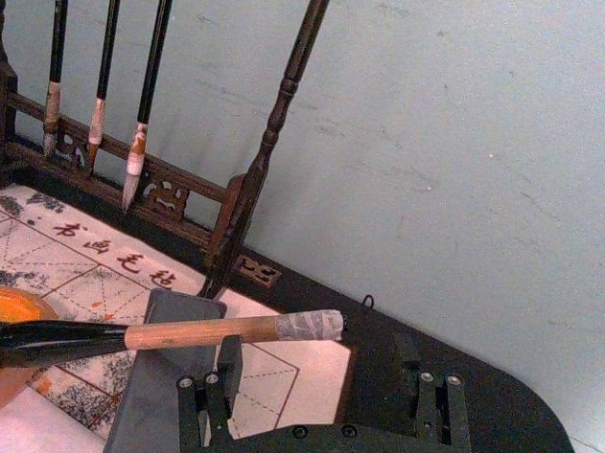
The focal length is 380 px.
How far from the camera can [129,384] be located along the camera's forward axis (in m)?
0.185

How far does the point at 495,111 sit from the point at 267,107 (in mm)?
221

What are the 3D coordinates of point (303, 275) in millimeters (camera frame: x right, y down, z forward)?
(1, 58, 447)

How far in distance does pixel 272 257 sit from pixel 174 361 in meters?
0.260

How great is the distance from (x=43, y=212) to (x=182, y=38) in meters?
0.228

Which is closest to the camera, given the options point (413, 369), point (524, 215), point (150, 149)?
point (413, 369)

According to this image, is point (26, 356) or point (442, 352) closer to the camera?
point (26, 356)

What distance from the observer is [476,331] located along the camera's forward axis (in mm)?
424

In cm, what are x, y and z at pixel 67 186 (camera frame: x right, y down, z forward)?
(-26.7, -4.6, 42.3)

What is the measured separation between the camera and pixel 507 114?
342mm

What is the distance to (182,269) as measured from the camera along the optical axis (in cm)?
37.2

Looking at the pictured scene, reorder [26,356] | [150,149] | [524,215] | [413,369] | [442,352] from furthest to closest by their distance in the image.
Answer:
[150,149], [442,352], [524,215], [26,356], [413,369]

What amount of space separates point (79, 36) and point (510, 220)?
19.94 inches

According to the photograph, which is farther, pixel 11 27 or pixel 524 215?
pixel 11 27

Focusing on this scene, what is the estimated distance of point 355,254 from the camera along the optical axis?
430 millimetres

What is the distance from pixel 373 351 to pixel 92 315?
0.835ft

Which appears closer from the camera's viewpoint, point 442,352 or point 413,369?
point 413,369

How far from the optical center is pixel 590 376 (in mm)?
407

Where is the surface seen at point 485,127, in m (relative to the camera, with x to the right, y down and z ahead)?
(0.171, -0.092, 0.351)

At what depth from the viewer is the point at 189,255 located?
0.395m

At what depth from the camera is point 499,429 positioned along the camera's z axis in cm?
34.0

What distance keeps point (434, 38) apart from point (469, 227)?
18.4cm

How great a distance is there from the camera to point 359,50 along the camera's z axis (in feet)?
1.167
